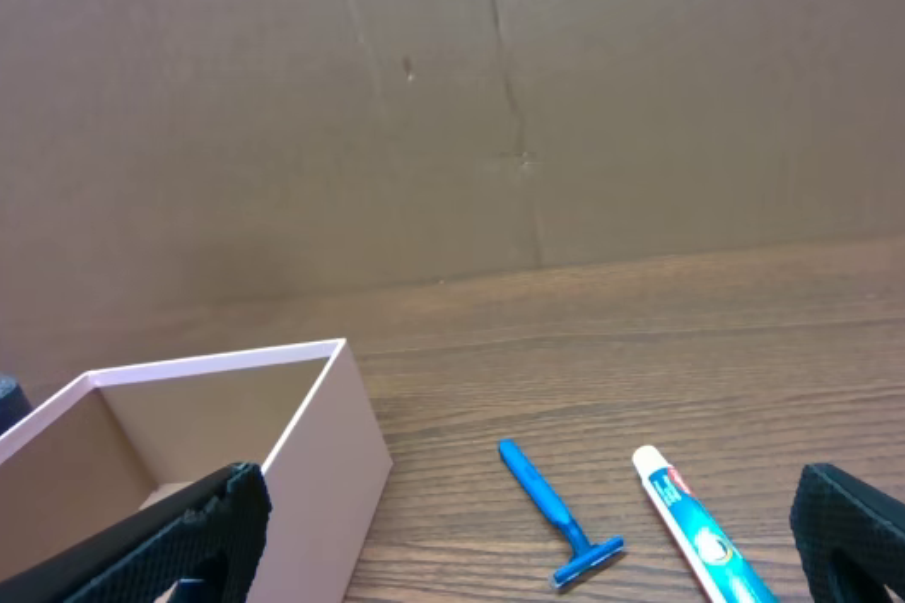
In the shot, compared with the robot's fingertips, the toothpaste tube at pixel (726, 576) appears lower.
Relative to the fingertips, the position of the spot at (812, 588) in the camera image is lower.
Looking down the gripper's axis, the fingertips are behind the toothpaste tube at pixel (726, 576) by 10.3 centimeters.
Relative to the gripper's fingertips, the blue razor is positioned 3.4 centimeters to the right, 16.8 centimeters down and 13.0 centimeters forward.
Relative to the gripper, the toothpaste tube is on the right.
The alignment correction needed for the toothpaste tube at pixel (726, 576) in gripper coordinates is 9.2 centimeters to the right and 15.0 centimeters down.
